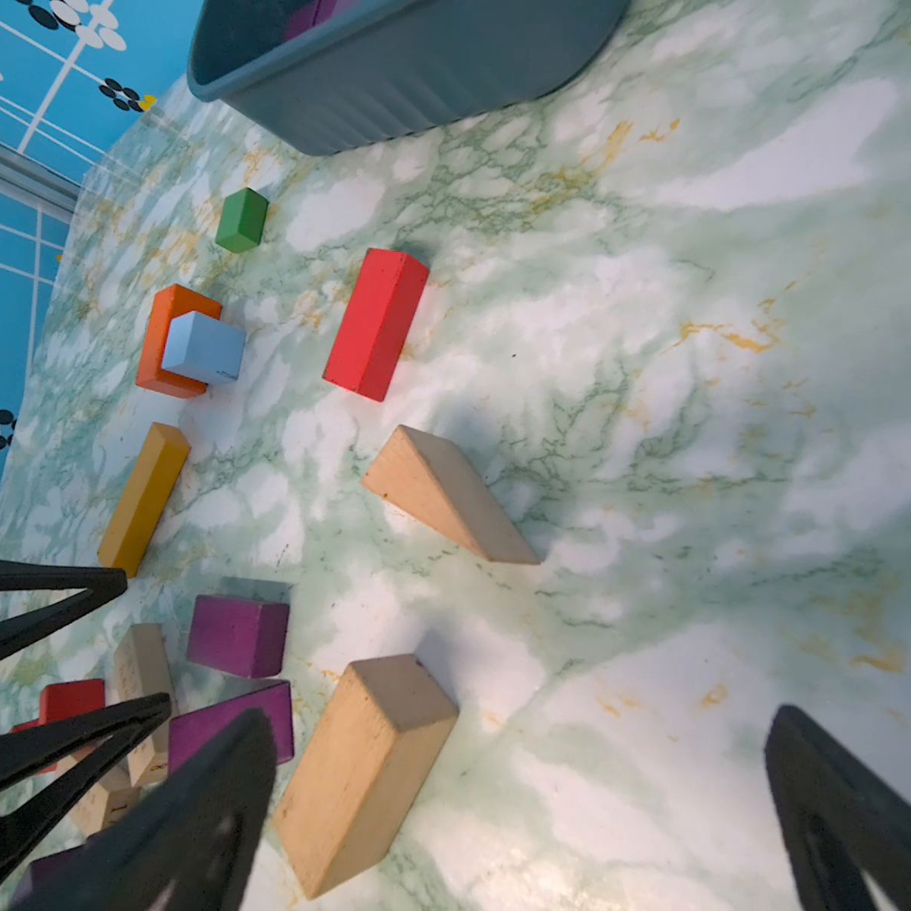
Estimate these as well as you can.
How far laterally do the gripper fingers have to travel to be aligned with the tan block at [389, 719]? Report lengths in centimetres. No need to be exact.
4 cm left
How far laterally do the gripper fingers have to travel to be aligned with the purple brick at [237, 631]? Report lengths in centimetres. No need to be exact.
12 cm left
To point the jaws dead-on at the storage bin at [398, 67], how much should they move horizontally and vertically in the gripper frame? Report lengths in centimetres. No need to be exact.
4 cm left, 12 cm up
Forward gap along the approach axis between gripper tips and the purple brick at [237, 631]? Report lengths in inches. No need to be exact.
4 in
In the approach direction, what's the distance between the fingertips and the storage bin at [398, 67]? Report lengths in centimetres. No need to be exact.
18 cm
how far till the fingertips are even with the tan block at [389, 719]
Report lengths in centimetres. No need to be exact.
4 cm
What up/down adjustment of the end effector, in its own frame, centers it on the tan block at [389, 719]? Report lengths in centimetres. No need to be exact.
5 cm down
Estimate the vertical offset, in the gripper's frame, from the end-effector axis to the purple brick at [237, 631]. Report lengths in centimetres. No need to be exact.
8 cm down
